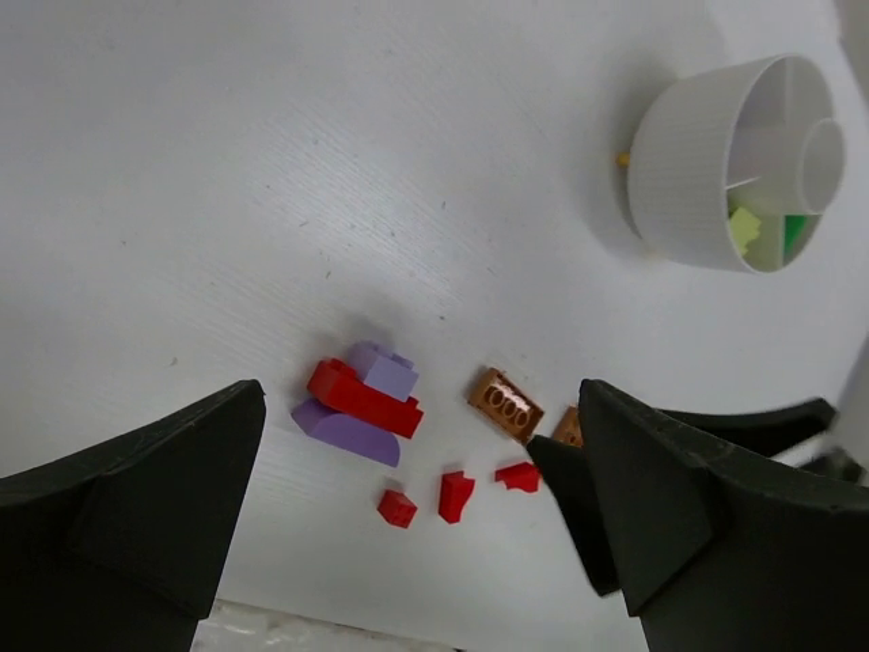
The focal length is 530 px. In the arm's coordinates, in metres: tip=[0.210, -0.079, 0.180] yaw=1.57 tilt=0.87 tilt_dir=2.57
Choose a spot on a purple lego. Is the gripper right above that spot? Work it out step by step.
Purple lego: at (323, 424)
Where the gripper would land: (260, 313)
Gap right in the image: about 0.023 m
Gap up in the image: about -0.060 m
Image right, in the arm's axes = (cos(yaw), sin(yaw)) = (cos(1.57), sin(1.57)) = (0.001, 1.000)
Image up, in the arm's axes = (-sin(yaw), cos(yaw)) = (-1.000, 0.001)
Move = gap right * image right + gap up * image up = 0.023 * (0.001, 1.000) + (-0.060) * (-1.000, 0.001) = (0.060, 0.023) m
Target = tip + move = (0.210, -0.079) + (0.060, 0.023) = (0.270, -0.056) m
Length of the move = sqrt(0.060^2 + 0.023^2) = 0.064 m
Lined up (within 0.02 m)? 0.064 >= 0.02, so no
